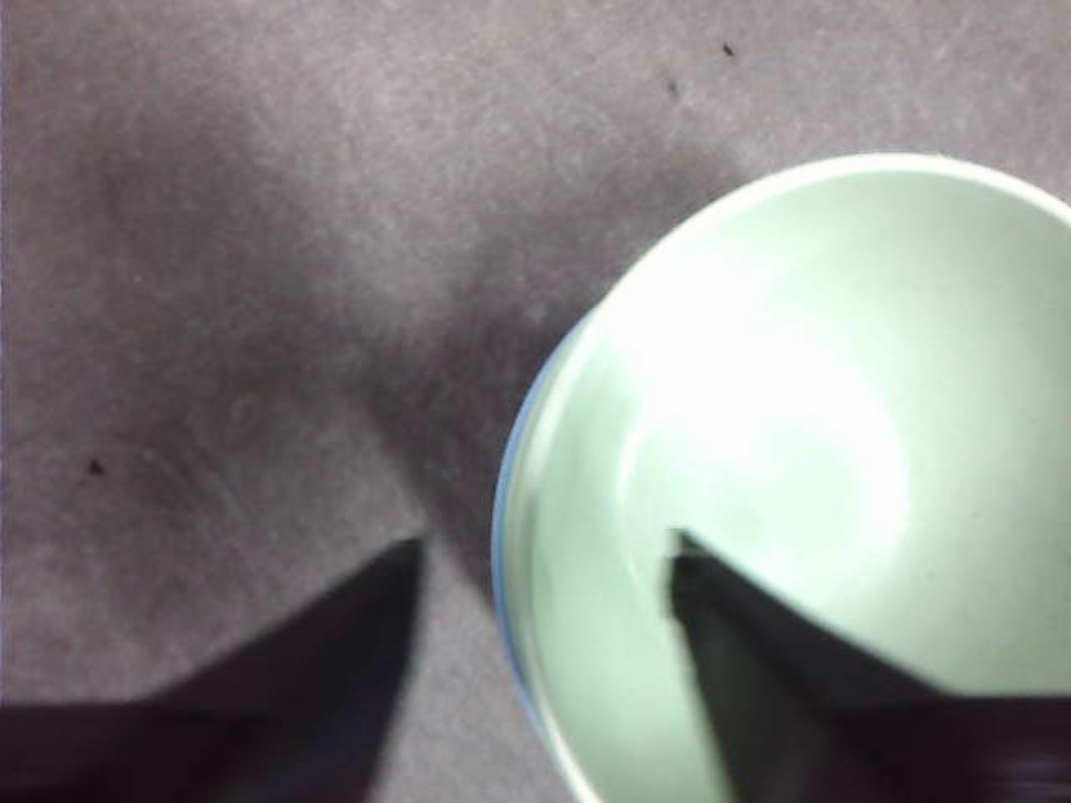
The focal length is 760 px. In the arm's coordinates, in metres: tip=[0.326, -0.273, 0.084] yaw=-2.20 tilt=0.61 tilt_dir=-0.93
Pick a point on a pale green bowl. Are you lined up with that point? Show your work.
Pale green bowl: pixel (824, 383)
Going straight down, the gripper lands at: (540, 556)
Offset right in the picture: about 0.086 m
Offset up in the picture: about 0.047 m
Picture right, in the arm's axes = (cos(yaw), sin(yaw)) = (cos(-2.20), sin(-2.20)) = (-0.589, -0.808)
Picture up, in the arm's axes = (-sin(yaw), cos(yaw)) = (0.808, -0.589)
Move = offset right * picture right + offset up * picture up = 0.086 * (-0.589, -0.808) + 0.047 * (0.808, -0.589) = (-0.013, -0.097) m
Goal = tip + move = (0.326, -0.273) + (-0.013, -0.097) = (0.313, -0.370) m
Length of the move = sqrt((-0.013)^2 + (-0.097)^2) = 0.098 m
Lined up (within 0.02 m)? 0.098 >= 0.02, so no
